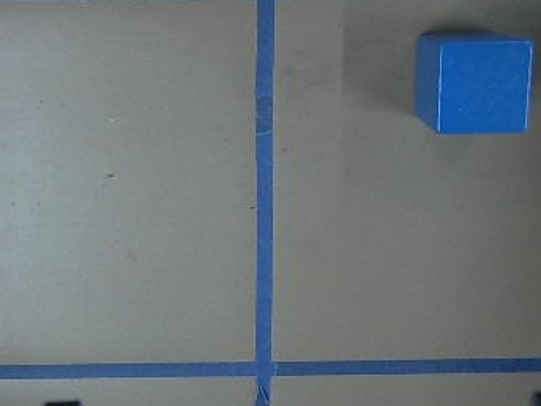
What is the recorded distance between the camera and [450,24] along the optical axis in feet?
1.380

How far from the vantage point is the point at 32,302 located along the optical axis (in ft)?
1.504

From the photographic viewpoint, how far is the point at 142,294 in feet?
1.511

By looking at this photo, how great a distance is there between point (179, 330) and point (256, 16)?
20.1cm

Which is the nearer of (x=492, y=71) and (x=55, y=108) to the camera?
(x=492, y=71)

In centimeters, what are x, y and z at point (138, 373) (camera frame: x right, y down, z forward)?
(-8.5, 10.9, 47.6)

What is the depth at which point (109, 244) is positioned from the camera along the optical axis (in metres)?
0.450

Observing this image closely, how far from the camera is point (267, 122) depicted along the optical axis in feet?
1.418

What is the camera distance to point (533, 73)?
16.97 inches

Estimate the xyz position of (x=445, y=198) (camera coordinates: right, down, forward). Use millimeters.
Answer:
(106, -3, 451)

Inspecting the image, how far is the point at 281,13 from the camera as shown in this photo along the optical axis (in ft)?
1.358

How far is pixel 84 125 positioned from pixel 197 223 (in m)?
0.090

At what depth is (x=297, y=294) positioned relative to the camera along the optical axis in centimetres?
46.5

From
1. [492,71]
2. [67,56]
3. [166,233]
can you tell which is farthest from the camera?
[166,233]

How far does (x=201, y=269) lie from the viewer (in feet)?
1.500

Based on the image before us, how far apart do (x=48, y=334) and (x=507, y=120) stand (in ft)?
0.992

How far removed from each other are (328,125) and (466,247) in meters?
0.116

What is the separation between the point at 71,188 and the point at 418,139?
0.210 m

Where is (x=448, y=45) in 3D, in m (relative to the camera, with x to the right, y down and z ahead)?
(0.092, -0.081, 0.376)

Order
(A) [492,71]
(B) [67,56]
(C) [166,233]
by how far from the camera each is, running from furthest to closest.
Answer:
1. (C) [166,233]
2. (B) [67,56]
3. (A) [492,71]

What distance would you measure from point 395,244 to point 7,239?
0.780 ft

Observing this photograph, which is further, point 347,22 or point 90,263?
point 90,263

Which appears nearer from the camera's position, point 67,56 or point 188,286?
point 67,56
